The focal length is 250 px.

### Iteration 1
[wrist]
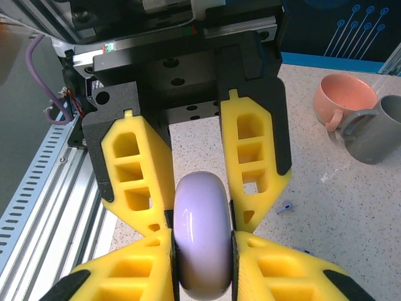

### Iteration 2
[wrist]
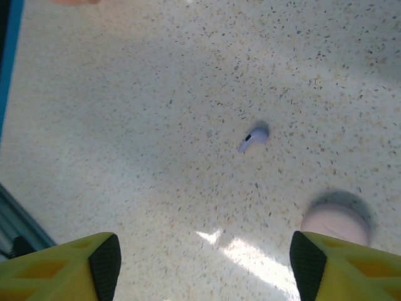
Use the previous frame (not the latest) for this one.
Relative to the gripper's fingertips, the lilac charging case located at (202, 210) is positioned zero centimetres to the left, two centimetres up and zero centimetres back.
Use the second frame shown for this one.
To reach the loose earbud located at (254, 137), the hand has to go right.
